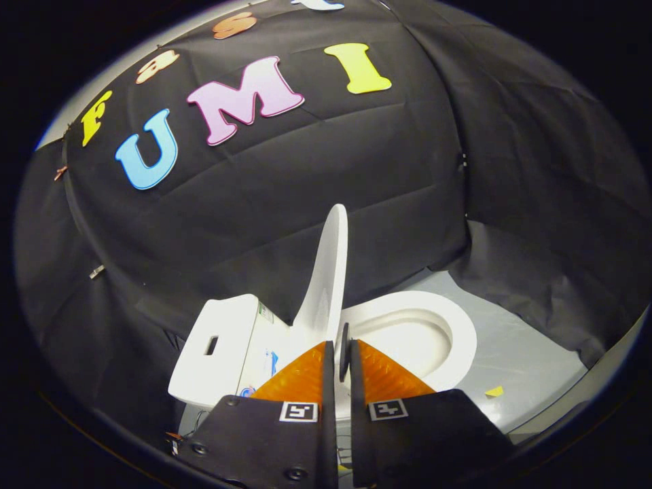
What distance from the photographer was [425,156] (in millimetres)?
753

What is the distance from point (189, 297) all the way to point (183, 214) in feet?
1.783

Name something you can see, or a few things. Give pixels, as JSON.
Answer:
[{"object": "small yellow scrap", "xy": [494, 391]}, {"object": "white seat ring", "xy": [456, 339]}, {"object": "bowl", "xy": [407, 339]}, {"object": "white toilet lid", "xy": [328, 272]}, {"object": "grey floor", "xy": [530, 353]}]

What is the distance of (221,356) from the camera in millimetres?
385

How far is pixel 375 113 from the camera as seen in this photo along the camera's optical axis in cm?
64.6

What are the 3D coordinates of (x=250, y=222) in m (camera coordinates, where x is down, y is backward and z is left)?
(-0.101, -0.837, 0.304)

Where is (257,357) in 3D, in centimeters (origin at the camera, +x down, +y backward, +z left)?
(29.2, -41.6, 16.1)

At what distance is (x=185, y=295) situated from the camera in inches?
38.82

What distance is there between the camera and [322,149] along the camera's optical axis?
715 mm

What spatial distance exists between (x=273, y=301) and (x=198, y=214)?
0.622 metres

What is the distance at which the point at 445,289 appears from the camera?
98.3 centimetres

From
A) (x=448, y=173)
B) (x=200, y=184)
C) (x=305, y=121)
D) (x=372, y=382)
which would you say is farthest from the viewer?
(x=448, y=173)

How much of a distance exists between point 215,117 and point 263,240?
614mm

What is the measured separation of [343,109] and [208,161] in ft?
1.779

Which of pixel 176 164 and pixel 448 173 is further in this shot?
pixel 448 173

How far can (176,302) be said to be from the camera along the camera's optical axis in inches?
39.61

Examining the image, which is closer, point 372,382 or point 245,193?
point 372,382

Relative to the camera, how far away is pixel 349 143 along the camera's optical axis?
2.328 ft
